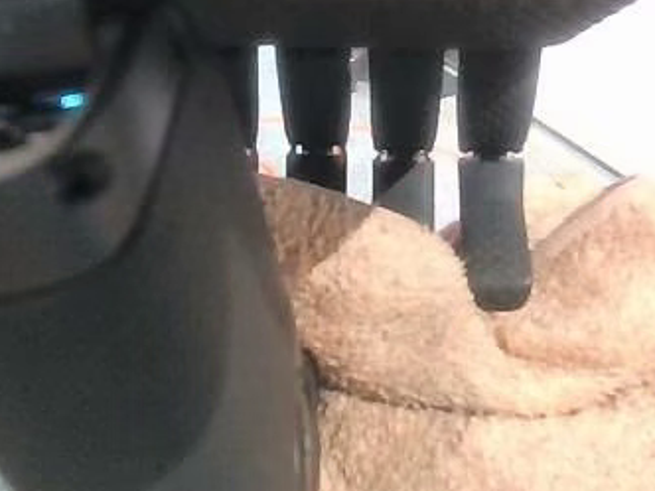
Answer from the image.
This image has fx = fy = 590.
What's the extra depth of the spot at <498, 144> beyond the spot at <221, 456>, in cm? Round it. Just about 4 cm.
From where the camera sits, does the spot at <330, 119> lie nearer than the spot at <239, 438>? no
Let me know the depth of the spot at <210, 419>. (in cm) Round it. Depth: 7 cm.
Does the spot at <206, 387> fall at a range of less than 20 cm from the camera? yes
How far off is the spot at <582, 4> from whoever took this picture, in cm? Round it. Somewhere near 6 cm.
